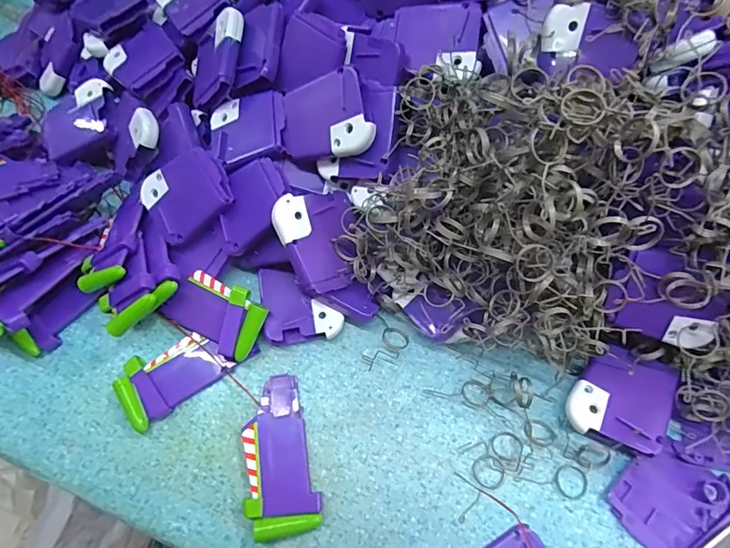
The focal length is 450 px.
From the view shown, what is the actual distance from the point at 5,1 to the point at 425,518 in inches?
23.15

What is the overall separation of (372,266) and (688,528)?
0.761 ft

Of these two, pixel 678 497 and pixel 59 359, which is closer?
pixel 678 497

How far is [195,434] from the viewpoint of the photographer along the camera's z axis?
285 millimetres

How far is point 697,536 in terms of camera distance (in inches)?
9.70

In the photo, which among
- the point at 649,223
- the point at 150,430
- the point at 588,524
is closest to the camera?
the point at 649,223

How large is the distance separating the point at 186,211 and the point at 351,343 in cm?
14.1

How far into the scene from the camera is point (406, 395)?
289 millimetres

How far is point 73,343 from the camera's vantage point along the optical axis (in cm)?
31.2

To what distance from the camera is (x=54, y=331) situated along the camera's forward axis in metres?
0.309

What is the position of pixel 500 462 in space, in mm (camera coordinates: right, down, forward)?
(82, 114, 271)

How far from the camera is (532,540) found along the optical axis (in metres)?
0.250

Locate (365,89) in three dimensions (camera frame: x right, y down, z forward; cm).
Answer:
(0.0, -11.5, 27.8)

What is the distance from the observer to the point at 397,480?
27.1 centimetres

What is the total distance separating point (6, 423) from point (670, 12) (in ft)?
1.519

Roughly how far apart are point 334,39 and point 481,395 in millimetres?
242

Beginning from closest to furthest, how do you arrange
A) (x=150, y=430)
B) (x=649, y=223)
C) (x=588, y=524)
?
(x=649, y=223) → (x=588, y=524) → (x=150, y=430)

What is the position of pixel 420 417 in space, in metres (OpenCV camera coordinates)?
(0.035, 0.091, 0.283)

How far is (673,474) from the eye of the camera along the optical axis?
26.1cm

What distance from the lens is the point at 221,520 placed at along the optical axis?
0.266 m

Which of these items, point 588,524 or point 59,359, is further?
point 59,359

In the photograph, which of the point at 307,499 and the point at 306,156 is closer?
the point at 307,499

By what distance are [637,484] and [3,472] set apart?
0.803 m
